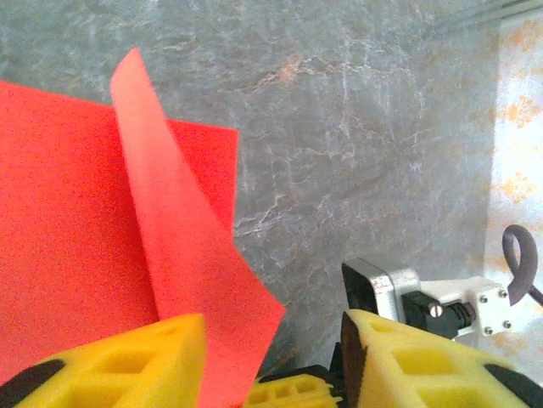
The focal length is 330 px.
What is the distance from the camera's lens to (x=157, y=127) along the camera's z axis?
0.416 feet

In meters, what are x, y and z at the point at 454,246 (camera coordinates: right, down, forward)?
(0.255, 0.056, 0.453)

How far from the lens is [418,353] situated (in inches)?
2.75

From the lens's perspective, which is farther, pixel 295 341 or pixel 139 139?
pixel 295 341

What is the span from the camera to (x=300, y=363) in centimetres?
21.5

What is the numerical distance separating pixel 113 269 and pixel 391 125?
0.255m

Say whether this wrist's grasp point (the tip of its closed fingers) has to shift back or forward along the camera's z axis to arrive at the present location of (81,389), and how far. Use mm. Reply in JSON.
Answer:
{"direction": "back", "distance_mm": 34}

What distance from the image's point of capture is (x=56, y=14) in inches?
4.29

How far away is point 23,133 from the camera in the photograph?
10.4cm

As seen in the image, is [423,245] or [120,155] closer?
[120,155]

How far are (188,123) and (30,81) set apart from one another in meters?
0.058

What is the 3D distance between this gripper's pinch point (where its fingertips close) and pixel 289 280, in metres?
0.110

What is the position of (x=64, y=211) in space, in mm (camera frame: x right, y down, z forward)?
(-70, 2, 113)

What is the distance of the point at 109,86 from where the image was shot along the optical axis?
0.401ft

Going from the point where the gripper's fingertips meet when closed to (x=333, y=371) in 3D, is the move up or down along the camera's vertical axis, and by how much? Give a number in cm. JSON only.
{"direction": "down", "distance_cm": 6.5}

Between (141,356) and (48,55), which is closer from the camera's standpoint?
(141,356)

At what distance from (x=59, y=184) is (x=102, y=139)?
0.022m

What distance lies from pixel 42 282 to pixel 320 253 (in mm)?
159

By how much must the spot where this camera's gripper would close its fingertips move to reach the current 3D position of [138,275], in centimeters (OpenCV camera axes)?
(-5.3, -0.6, 3.9)

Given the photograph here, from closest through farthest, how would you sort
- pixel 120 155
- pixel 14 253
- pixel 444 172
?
pixel 14 253, pixel 120 155, pixel 444 172

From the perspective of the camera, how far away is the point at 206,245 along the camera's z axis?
0.141m

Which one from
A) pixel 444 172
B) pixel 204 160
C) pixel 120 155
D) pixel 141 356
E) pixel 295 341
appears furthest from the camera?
pixel 444 172

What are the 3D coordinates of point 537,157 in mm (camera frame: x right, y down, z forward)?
(477, -83, 584)

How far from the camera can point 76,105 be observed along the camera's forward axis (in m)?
0.115

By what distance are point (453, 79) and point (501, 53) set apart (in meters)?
0.311

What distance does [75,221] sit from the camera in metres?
0.116

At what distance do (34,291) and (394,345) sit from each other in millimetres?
110
